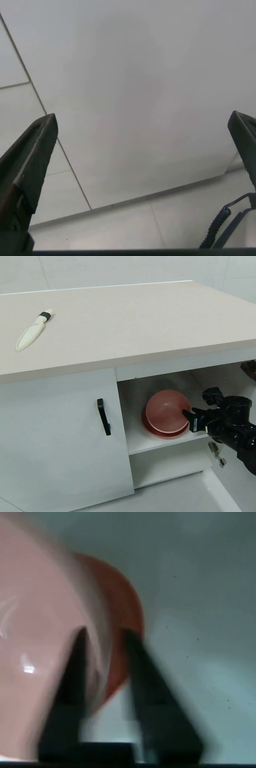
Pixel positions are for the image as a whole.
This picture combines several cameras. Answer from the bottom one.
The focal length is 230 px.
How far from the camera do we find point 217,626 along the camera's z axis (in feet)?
0.758

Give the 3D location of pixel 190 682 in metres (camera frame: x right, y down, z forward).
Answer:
(0.051, 0.036, 0.207)

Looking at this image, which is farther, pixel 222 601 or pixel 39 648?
pixel 222 601

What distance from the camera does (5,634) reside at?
15.2 centimetres

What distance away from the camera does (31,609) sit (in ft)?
0.477

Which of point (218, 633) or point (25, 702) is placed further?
point (218, 633)

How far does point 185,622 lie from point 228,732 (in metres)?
0.098

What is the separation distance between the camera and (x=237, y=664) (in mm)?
214

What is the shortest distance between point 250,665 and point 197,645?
1.71 inches

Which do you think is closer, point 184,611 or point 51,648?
point 51,648

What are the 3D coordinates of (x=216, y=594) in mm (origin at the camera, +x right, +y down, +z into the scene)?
(85, -44, 245)

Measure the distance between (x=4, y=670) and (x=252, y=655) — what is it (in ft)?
0.662

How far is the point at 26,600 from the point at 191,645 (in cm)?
14.8

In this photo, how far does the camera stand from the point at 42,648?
0.151 metres

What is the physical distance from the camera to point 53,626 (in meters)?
0.147

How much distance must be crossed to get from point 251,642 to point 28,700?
0.192 metres

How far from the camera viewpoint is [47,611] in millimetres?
145

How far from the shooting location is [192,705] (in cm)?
19.7

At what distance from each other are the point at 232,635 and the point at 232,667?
3.1 cm

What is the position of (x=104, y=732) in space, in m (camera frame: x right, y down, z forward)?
(-0.020, 0.075, 0.189)

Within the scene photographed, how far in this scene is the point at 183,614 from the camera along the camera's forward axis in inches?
9.28
